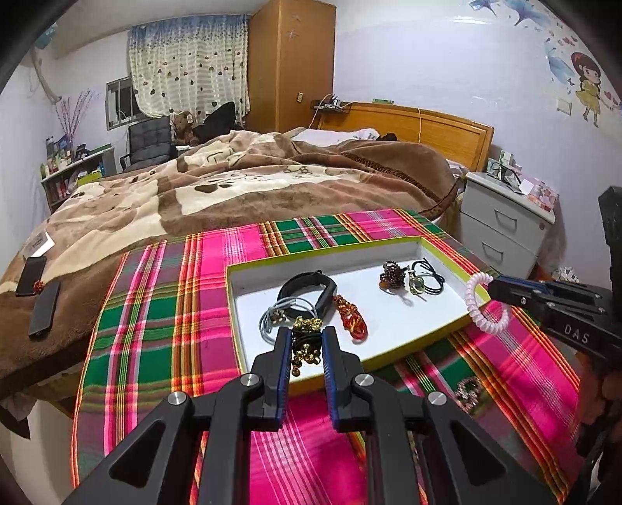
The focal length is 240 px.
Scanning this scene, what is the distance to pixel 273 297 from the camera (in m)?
0.26

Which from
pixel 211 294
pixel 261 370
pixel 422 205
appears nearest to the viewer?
pixel 261 370

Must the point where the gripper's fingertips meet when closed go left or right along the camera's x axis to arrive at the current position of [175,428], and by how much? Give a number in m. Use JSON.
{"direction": "left", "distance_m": 0.036}

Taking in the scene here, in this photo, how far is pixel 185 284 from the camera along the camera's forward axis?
0.908 ft

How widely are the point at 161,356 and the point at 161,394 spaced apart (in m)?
0.04

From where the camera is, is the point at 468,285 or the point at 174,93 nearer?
the point at 468,285

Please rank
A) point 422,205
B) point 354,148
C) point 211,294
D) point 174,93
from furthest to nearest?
point 174,93
point 354,148
point 422,205
point 211,294

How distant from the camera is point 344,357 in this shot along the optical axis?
0.09 m

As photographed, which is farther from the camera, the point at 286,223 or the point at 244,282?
the point at 286,223

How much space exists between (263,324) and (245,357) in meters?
0.04

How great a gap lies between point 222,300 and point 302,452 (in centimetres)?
18.4

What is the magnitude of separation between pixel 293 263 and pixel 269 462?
0.21 meters

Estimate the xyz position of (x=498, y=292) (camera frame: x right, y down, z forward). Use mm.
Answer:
(158, 18, 152)

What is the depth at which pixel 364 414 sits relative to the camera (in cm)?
6.2

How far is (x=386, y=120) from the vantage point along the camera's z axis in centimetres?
133.0

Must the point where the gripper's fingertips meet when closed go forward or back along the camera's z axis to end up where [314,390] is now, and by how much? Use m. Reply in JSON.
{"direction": "forward", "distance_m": 0.046}

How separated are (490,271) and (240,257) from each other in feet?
1.35

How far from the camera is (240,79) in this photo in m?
1.83

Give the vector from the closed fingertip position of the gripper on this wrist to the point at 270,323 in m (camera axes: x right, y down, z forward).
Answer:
(-0.037, 0.017, 0.101)

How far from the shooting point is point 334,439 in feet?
0.47

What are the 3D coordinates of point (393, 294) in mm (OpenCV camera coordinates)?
(102, 27, 274)

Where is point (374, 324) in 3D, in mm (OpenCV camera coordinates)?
(69, 55, 237)

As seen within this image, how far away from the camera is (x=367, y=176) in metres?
0.88

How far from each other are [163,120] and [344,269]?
2463 millimetres

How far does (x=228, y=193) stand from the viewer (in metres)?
0.68

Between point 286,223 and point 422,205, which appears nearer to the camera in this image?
point 286,223

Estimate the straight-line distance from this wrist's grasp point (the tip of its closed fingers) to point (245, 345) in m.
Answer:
0.11
